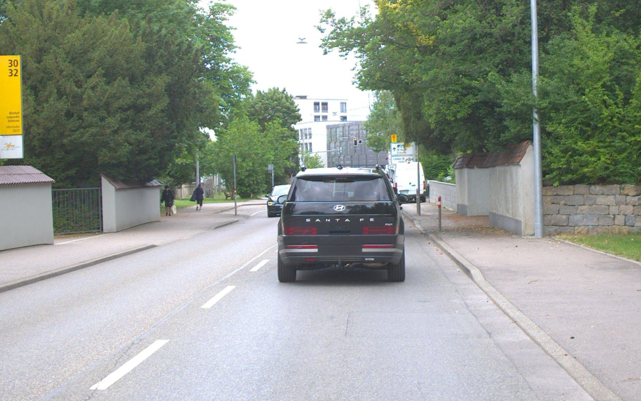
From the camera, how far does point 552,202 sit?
2867 centimetres

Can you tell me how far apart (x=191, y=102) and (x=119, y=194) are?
5622 mm

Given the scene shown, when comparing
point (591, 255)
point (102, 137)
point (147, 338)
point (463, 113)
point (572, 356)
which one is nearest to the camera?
point (572, 356)

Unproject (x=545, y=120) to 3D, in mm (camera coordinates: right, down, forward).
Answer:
(5125, -1808, 28566)

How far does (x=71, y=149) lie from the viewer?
137 feet

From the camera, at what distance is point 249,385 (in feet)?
31.5

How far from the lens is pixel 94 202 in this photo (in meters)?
43.1

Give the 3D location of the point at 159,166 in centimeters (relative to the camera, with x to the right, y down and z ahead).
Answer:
(-581, -121, 4519)

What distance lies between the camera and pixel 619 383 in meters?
9.40

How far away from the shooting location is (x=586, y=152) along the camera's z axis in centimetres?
2802

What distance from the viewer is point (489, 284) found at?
18668 millimetres

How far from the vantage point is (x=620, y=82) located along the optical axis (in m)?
28.1

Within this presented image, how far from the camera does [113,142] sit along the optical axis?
4187cm

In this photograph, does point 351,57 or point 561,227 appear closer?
point 561,227

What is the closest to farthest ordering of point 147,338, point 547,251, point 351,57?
point 147,338, point 547,251, point 351,57

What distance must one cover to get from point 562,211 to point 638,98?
3054 mm

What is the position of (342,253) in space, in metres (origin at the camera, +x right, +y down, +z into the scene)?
(0.31, 0.74, 17.43)

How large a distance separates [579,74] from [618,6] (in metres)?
5.63

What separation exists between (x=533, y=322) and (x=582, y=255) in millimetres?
10839

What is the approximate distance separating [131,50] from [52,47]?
2.71 meters

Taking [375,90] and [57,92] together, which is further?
[57,92]

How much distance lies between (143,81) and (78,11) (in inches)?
128
